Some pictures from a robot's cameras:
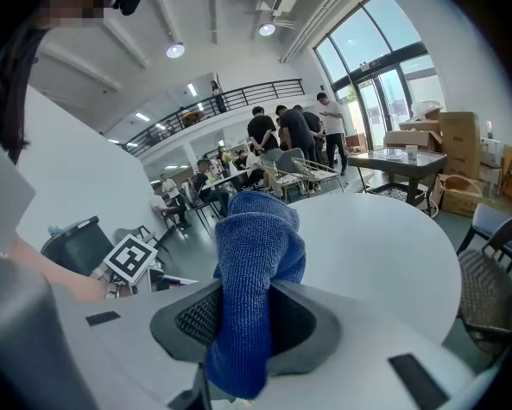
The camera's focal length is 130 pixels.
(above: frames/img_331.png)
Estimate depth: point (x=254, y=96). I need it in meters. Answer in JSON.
{"estimate_m": 4.28}
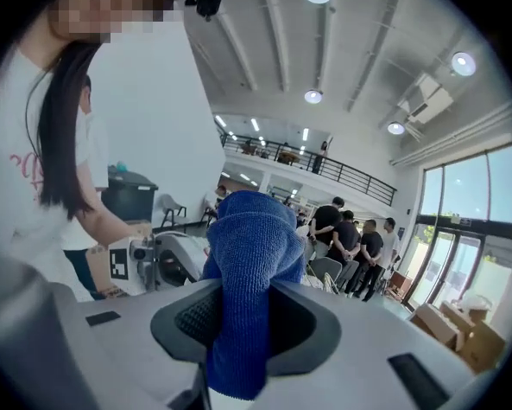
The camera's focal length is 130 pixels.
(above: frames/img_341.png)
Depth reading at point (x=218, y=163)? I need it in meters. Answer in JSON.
{"estimate_m": 3.28}
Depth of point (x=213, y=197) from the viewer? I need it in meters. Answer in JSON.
{"estimate_m": 3.22}
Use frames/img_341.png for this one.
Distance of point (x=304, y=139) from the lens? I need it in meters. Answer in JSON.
{"estimate_m": 5.92}
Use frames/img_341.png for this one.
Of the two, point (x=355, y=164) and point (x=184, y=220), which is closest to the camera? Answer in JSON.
{"estimate": "point (x=184, y=220)"}
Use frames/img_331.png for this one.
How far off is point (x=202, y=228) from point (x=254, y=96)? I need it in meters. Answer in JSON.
{"estimate_m": 5.16}
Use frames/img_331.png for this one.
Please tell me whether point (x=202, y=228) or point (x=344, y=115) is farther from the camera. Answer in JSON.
{"estimate": "point (x=344, y=115)"}
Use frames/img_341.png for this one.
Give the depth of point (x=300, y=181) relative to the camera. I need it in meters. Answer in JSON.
{"estimate_m": 4.68}
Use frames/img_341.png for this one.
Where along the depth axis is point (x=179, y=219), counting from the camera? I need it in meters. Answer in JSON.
{"estimate_m": 2.02}
